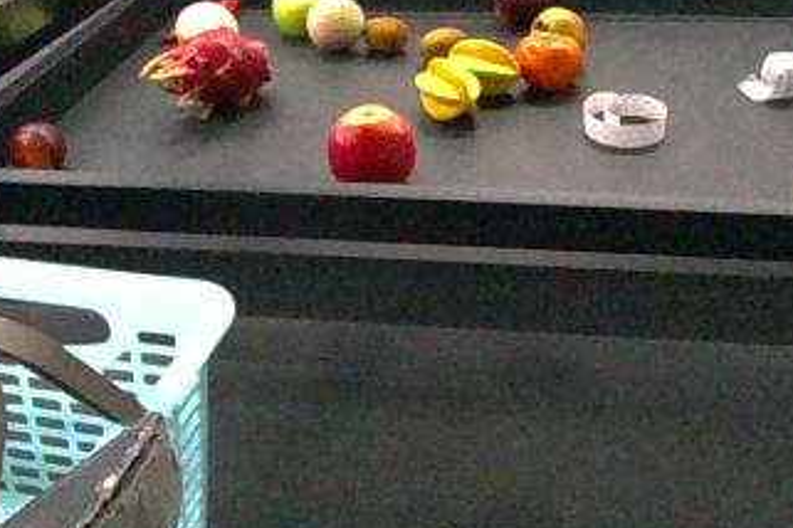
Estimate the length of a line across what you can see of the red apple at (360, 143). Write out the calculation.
Real size ≈ 8.9 cm
Endpoints: (329, 143), (413, 143)
Size in pixels = 413 - 329 = 84 px
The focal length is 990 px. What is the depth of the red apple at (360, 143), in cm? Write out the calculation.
Distance from the camera = focal length · real size / size in pixels = 990 · 8.9 / 84 = 104.9 cm
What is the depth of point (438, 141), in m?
1.160
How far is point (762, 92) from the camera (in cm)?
124.5
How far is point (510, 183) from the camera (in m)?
1.073
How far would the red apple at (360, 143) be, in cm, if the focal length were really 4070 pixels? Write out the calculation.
Distance from the camera = focal length · real size / size in pixels = 4070 · 8.9 / 84 = 431.2 cm
